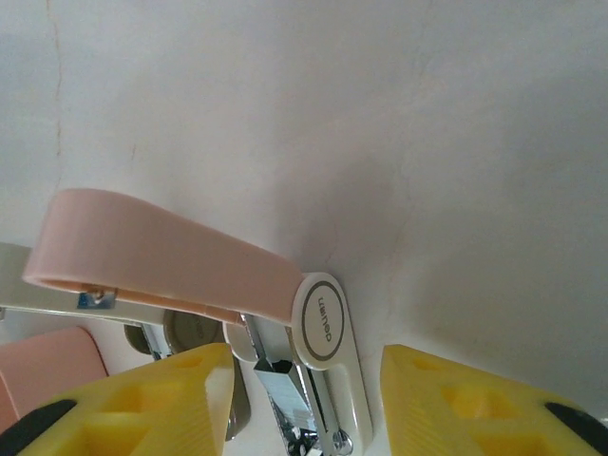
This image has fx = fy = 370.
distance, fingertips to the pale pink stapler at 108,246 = 2.2 in
